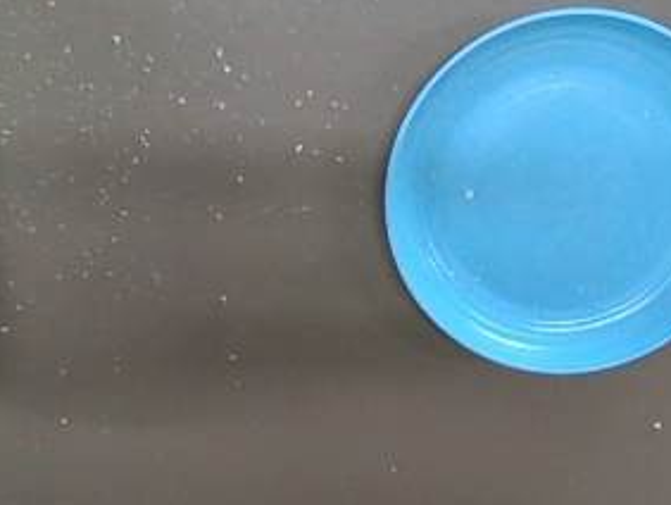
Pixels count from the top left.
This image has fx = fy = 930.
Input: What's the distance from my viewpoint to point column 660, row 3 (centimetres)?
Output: 47.8 centimetres
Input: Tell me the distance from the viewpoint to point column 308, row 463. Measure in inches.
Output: 21.8 inches
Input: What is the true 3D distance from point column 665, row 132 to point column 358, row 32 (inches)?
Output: 6.8 inches
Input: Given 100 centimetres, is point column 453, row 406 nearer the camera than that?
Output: Yep
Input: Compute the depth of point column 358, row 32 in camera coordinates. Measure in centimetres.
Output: 48.4 centimetres
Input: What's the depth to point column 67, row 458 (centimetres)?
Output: 55.4 centimetres
